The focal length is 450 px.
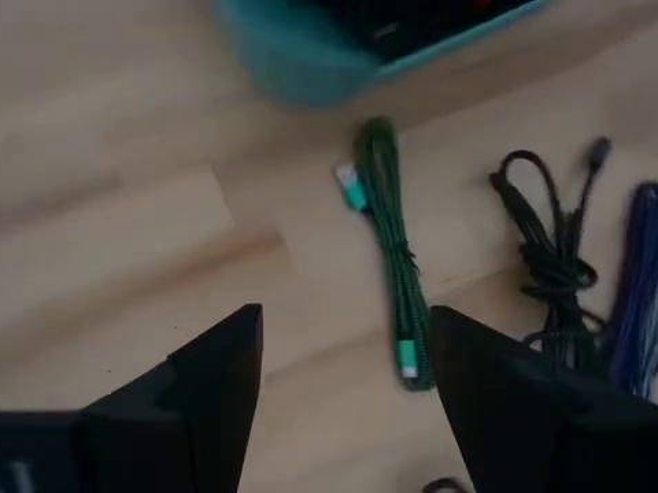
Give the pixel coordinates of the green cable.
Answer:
(394, 289)

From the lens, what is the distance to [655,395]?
32.5 cm

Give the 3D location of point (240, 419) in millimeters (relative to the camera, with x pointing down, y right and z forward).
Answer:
(33, -17, 83)

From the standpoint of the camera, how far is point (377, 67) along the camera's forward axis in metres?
0.237

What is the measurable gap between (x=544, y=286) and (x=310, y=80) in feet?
0.634

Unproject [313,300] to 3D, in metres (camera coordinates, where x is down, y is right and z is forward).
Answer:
(0.034, -0.010, 0.279)

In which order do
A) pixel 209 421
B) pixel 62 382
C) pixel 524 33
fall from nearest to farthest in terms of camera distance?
1. pixel 209 421
2. pixel 62 382
3. pixel 524 33

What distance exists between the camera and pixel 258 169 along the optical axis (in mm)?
273

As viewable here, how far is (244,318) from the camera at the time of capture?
9.3 centimetres

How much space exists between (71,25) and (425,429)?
13.07 inches

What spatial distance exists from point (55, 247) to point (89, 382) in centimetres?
8.2

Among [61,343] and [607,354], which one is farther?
[607,354]

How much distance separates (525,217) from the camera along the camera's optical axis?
29.4 centimetres

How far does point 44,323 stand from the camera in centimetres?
24.9

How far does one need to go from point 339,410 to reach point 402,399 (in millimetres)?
42

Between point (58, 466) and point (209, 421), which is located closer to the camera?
point (58, 466)

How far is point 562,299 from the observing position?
27.6 centimetres

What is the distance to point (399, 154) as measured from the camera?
0.290m
